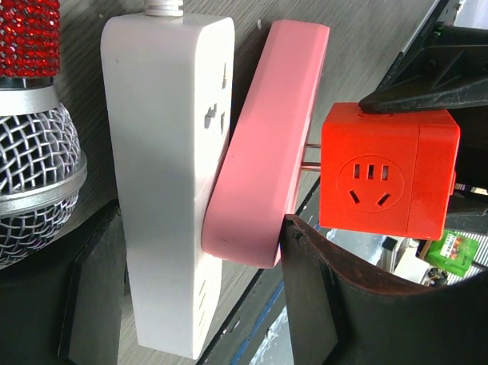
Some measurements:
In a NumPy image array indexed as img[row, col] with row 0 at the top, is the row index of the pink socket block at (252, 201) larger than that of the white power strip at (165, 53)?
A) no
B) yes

B)

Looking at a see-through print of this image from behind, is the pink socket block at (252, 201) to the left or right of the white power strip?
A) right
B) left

B)

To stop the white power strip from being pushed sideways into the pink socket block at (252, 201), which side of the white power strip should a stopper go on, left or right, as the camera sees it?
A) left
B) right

B)

